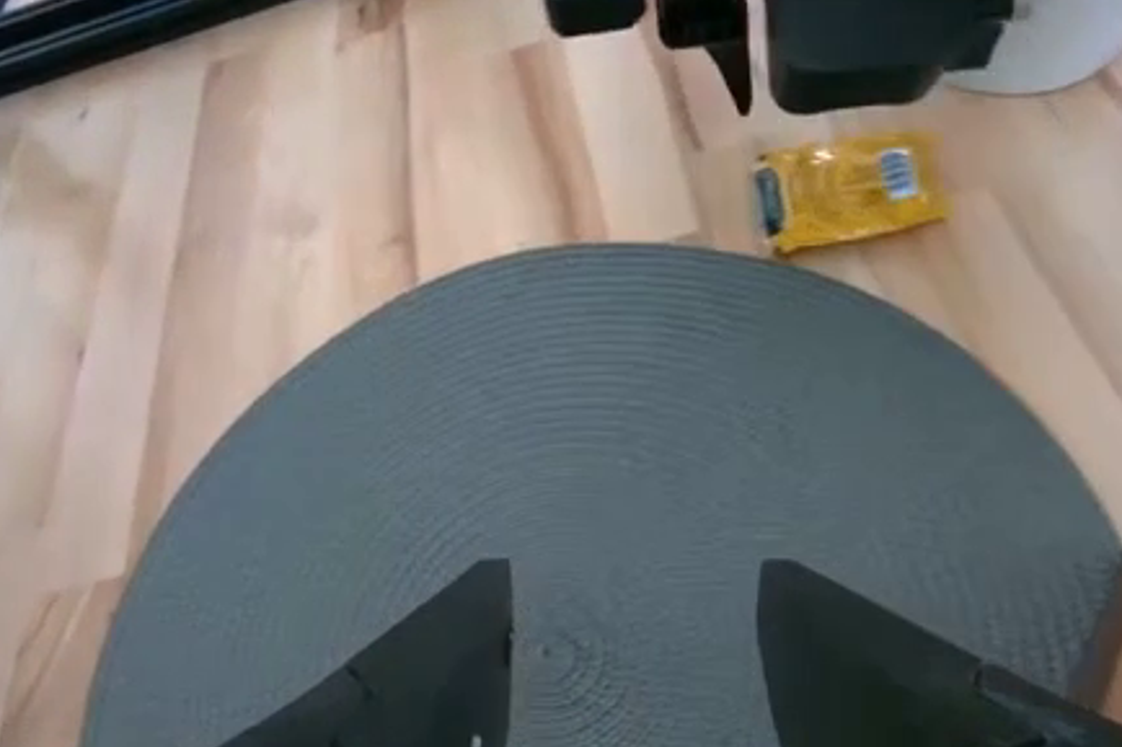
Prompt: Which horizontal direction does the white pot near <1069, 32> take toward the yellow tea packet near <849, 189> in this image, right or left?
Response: left

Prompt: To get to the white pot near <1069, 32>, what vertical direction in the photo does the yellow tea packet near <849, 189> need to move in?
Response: up

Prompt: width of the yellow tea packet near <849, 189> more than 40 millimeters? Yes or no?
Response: yes

